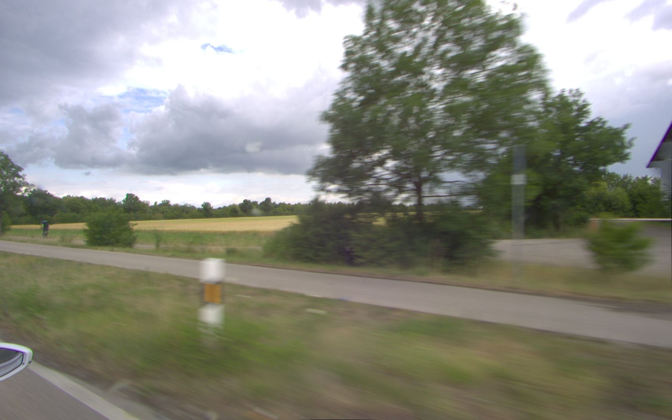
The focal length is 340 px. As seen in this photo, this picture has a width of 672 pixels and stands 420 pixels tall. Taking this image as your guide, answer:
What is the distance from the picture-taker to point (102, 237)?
18.5 metres

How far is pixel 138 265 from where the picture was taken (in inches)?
423

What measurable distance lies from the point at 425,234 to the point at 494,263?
2076 millimetres

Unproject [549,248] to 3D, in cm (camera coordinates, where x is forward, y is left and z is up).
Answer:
(1589, -985, -143)

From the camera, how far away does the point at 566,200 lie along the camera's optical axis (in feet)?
67.5

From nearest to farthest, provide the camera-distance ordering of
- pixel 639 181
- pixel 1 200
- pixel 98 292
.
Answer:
pixel 98 292, pixel 1 200, pixel 639 181

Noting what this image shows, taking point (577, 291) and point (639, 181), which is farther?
point (639, 181)

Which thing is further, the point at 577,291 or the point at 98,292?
the point at 577,291

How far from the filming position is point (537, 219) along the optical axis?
77.7 ft

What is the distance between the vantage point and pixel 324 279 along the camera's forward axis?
8409mm

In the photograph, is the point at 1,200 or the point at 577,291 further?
the point at 1,200

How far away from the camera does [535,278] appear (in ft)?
25.4

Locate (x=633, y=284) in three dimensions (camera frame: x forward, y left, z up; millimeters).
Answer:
(6828, -5904, -1303)

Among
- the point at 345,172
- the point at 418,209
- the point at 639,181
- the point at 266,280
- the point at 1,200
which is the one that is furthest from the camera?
the point at 639,181

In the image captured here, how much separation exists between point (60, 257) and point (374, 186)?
11.6 meters

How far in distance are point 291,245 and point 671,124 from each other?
127ft

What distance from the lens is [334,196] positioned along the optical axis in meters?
12.4

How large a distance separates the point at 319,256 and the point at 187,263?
4330mm

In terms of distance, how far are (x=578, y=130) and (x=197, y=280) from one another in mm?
24619

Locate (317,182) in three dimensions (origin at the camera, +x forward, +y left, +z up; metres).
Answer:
(11.87, 0.66, 1.14)

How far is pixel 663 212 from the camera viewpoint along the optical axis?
3213 centimetres

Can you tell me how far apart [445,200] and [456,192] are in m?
1.42

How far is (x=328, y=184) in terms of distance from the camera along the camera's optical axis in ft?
34.9
